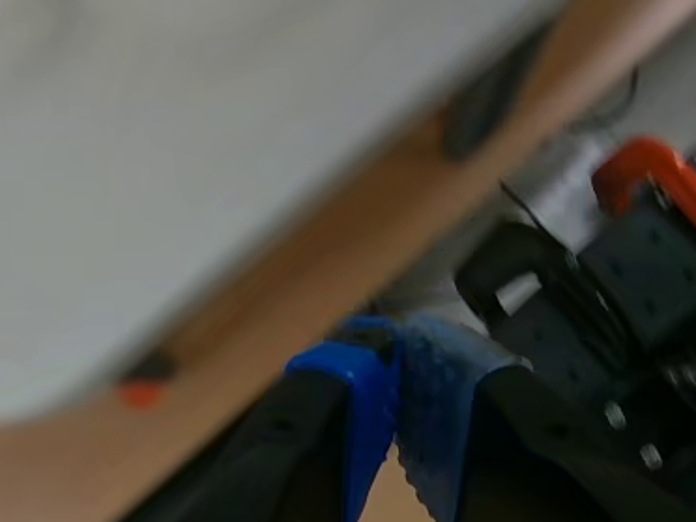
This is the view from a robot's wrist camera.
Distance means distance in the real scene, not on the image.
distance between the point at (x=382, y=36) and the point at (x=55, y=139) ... 4.6 in.
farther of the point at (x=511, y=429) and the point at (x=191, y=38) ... The point at (x=191, y=38).
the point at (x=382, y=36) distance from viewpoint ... 10.0 in.
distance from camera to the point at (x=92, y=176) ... 9.7 in.
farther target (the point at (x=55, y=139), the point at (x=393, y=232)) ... The point at (x=393, y=232).
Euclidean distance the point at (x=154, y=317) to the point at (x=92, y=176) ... 2.0 in.
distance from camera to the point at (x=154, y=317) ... 9.6 in.
